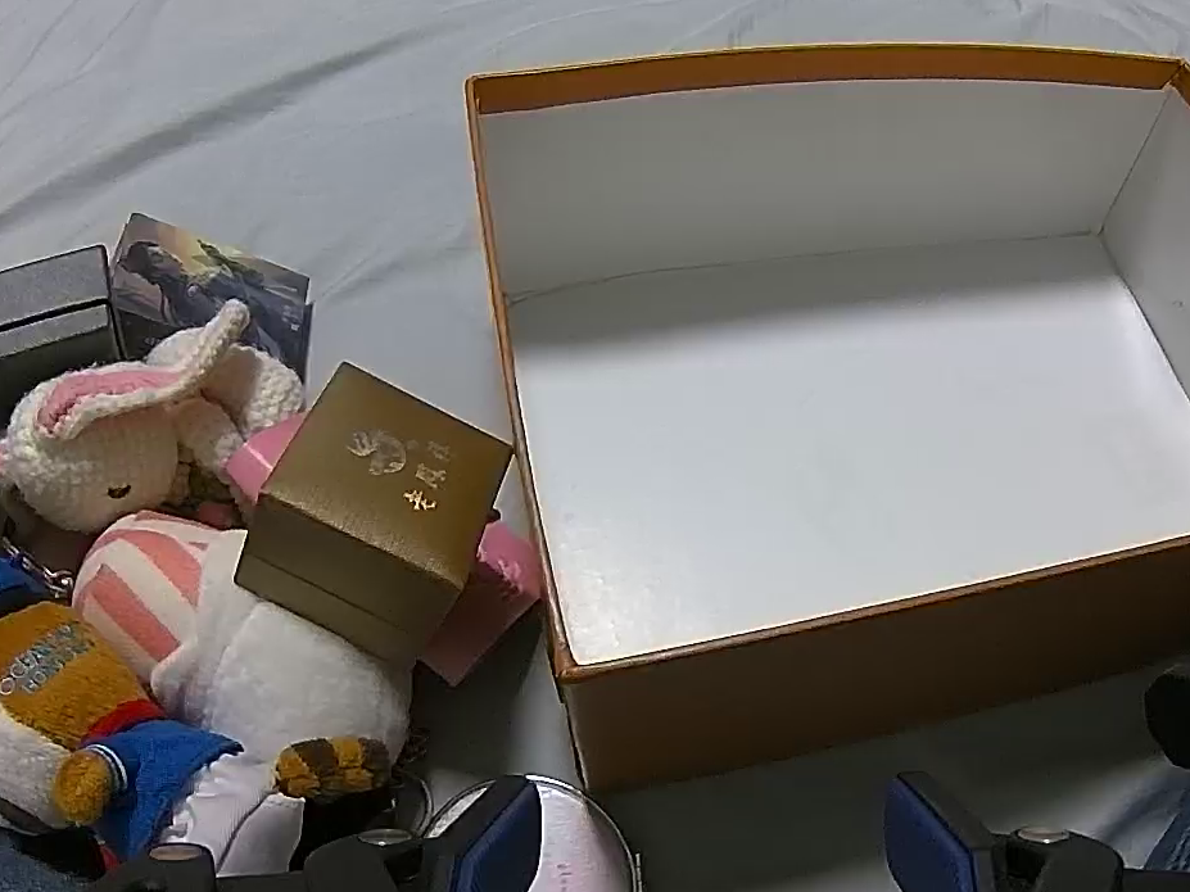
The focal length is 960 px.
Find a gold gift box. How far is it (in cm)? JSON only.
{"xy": [379, 507], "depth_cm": 23.0}
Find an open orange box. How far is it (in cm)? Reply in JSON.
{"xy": [983, 615], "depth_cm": 23.2}
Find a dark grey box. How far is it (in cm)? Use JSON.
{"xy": [7, 340], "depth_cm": 22.6}
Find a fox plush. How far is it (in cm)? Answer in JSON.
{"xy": [45, 698], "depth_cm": 18.9}
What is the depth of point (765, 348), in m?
0.387
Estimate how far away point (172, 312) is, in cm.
29.3
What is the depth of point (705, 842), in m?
0.289
